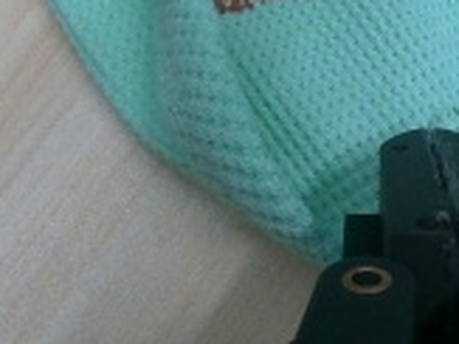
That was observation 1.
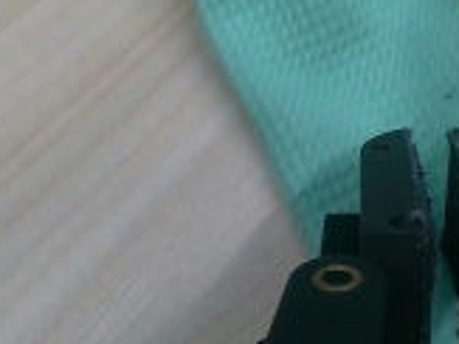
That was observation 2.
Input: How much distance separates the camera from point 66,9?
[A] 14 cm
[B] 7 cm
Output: A
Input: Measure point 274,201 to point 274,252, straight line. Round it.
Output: 1 cm.
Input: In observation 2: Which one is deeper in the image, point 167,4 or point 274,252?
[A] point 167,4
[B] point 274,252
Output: A
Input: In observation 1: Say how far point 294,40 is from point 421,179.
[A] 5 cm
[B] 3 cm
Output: A
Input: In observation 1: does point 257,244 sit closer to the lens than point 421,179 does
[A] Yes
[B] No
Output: B
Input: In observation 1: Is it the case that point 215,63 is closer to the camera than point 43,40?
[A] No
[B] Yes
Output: B
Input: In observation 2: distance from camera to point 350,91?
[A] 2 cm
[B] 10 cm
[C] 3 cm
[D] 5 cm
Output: B
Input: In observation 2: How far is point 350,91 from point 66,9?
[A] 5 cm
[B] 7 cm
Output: B
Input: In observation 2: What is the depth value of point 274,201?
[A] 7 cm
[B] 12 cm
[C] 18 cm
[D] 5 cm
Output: B
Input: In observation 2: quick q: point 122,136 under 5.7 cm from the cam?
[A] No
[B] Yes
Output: A
